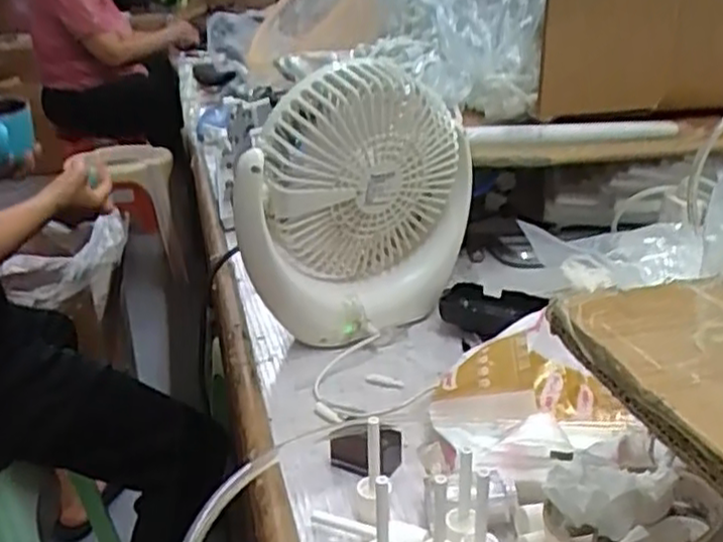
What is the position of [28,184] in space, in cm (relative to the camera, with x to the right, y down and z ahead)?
(-48.1, -12.5, 108.3)

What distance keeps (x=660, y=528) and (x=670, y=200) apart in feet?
1.324

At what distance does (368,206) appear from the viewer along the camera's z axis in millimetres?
565

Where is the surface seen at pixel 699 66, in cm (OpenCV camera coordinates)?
(39.8, -24.1, 85.6)

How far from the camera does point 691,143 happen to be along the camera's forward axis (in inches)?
30.00

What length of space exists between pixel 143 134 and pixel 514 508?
2214mm

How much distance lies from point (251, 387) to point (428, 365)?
13.7 centimetres

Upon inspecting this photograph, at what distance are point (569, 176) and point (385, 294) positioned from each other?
1.177 feet

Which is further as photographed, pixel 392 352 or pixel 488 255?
pixel 488 255

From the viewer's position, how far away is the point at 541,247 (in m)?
0.626

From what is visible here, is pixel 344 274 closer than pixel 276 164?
No

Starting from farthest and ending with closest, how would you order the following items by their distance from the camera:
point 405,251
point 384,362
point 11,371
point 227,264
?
point 11,371
point 227,264
point 405,251
point 384,362

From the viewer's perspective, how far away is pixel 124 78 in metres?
2.592

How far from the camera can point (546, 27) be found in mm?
723

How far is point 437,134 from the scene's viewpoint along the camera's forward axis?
57.7 cm

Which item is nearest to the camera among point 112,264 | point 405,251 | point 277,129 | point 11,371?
point 277,129

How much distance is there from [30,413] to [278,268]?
2.044ft

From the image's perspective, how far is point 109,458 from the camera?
1.016 m

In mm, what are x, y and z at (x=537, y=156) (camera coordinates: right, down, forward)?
(169, -109, 698)

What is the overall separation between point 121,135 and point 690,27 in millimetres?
2092

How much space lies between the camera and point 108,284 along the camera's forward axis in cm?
149.4

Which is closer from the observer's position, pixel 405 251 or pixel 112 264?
pixel 405 251

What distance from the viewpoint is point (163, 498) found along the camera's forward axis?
3.391ft
